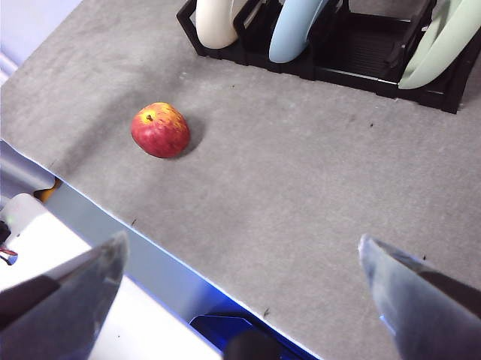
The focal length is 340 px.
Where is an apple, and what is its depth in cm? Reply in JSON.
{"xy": [159, 129], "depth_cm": 43.9}
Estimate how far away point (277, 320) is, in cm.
34.3
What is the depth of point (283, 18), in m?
0.350
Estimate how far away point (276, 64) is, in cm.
48.6
